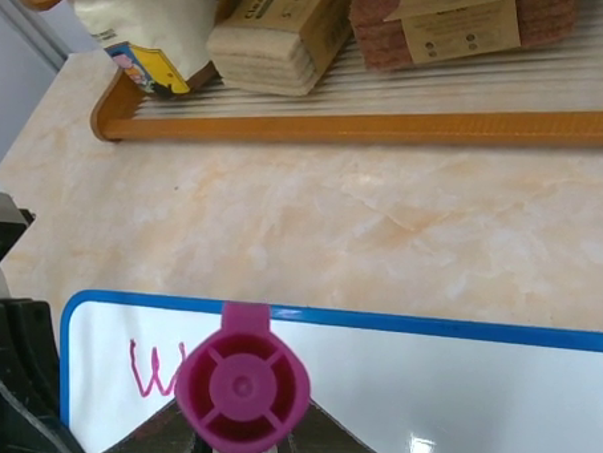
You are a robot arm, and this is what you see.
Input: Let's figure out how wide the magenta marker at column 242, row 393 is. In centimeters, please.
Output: 1.6 cm
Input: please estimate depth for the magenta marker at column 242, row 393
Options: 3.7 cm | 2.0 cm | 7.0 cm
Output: 7.0 cm
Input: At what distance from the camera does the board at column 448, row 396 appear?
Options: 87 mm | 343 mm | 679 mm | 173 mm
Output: 173 mm
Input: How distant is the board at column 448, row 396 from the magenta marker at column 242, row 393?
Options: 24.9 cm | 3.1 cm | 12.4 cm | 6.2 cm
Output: 12.4 cm
